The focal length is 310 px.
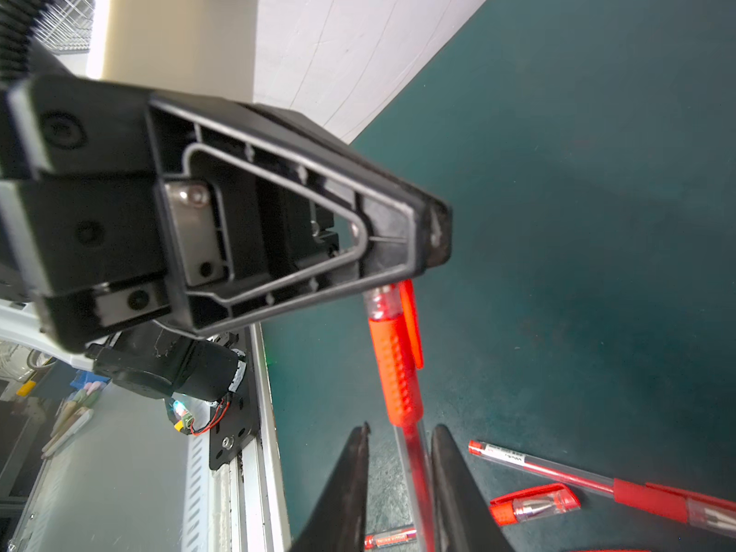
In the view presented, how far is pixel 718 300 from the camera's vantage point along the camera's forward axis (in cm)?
17.2

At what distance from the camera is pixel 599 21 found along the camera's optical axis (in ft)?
1.176

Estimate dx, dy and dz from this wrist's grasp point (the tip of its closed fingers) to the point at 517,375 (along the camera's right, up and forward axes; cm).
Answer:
(10.2, -1.9, 12.5)

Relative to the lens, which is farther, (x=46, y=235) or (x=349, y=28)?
(x=349, y=28)

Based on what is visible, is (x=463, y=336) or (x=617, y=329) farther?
(x=463, y=336)

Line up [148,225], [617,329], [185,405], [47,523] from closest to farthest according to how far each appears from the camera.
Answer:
1. [148,225]
2. [617,329]
3. [185,405]
4. [47,523]

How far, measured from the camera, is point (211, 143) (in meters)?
0.090

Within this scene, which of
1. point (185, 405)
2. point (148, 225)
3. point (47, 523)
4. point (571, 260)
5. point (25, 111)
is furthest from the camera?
point (47, 523)

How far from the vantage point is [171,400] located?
1.449 feet

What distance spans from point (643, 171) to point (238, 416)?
1.500 ft

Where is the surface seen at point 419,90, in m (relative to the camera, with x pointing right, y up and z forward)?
(0.098, 0.318, 0.557)

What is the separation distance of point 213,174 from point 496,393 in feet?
0.720

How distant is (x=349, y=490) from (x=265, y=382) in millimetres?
351

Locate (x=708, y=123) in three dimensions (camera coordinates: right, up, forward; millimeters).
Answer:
(274, 114, 223)

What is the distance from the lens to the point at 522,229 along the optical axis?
27.9 cm

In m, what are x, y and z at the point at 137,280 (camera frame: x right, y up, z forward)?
(-0.069, -0.001, 0.100)

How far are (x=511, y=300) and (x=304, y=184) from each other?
22.1 cm

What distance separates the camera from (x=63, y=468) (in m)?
0.600

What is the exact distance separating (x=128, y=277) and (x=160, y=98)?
47mm

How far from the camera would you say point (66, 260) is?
0.085 metres

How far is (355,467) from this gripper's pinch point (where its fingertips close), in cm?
2.3

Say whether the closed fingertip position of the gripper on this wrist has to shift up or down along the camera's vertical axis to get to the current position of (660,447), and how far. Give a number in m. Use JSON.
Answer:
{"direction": "down", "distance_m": 0.040}

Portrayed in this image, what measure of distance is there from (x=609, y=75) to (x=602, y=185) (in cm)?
15.0

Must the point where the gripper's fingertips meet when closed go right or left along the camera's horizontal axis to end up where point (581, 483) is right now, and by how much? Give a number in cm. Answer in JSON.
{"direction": "right", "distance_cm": 11.5}

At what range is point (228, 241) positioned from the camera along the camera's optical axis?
10.0 centimetres

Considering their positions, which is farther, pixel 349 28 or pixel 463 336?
pixel 349 28

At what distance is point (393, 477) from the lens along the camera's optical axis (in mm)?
240
